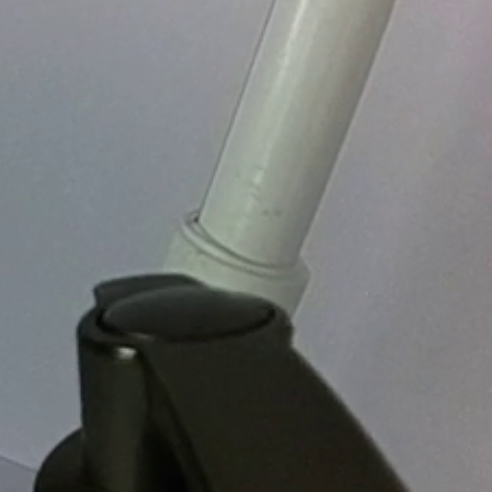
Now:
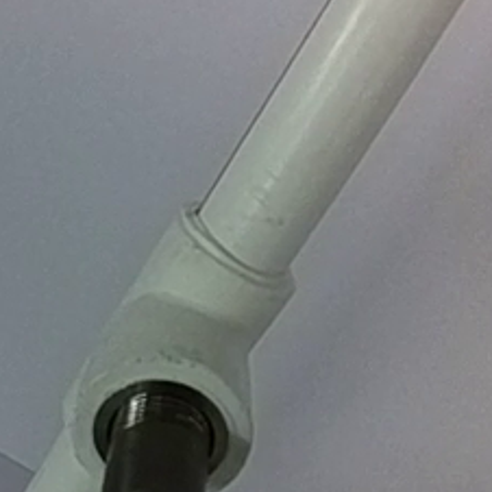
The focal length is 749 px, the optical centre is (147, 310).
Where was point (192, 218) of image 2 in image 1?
[192, 226]
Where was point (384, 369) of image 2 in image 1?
[450, 337]
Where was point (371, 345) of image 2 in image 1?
[432, 315]
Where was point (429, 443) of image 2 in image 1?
out of view
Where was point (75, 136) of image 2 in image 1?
[102, 167]
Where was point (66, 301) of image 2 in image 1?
hidden
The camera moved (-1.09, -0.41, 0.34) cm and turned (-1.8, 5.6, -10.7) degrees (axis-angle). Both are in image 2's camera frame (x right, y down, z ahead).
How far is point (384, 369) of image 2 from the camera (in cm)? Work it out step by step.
Match in image 1: (450, 337)
Lens distortion: too large to triangulate
Depth by eye ≈ 55.1 cm
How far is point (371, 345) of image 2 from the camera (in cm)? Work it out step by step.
Match in image 1: (432, 315)
Lens distortion: too large to triangulate
Depth by eye ≈ 54.4 cm
